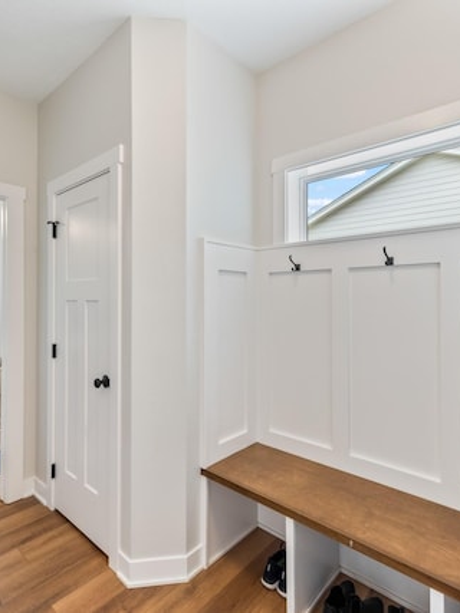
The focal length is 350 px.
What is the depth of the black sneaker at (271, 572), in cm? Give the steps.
Edges: (281, 546), (271, 590)
True span across the view ≈ 21.2 cm
Apparent span = √((281 - 271)² + (590 - 546)²) = 45 px
Distance from the camera = focal length · true span / apparent span = 350 · 21.2 / 45 = 164.9 cm
